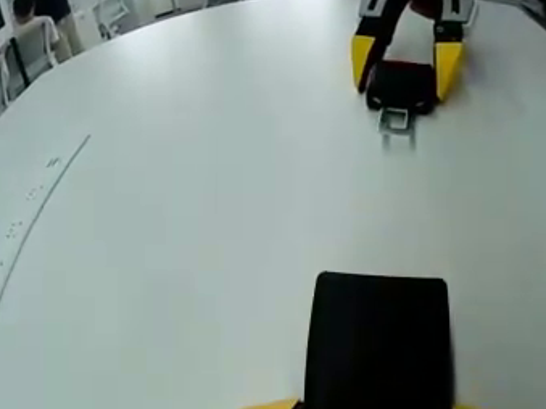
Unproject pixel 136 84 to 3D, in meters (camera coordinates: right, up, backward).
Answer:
(-0.179, 0.149, -0.387)

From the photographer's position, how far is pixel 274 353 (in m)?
0.136

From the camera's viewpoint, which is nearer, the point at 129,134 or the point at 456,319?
the point at 456,319

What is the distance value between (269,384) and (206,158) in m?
0.158

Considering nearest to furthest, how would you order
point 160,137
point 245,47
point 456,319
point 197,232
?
point 456,319 → point 197,232 → point 160,137 → point 245,47

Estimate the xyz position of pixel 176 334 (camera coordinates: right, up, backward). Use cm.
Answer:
(-5.0, -6.0, -15.3)

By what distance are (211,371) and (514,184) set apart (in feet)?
0.641

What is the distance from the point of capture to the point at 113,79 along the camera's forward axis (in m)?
0.432

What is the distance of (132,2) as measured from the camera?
3429 mm

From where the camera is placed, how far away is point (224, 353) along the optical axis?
14.1 centimetres

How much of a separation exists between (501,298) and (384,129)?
0.137m

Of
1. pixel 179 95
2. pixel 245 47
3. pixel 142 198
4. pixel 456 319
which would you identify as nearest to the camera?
pixel 456 319

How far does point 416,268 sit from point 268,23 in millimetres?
418

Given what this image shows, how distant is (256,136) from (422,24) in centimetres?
29.0

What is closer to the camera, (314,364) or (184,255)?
(314,364)

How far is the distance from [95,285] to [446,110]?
269mm

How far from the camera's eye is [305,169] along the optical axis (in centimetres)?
20.7

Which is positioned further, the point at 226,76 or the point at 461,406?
the point at 226,76

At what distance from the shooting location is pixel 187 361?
5.61 inches

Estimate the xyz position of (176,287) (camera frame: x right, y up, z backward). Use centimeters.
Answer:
(-5.2, -4.1, -17.1)

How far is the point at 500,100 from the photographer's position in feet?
0.746

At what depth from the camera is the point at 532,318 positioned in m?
0.113

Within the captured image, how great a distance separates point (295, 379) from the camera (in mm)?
126
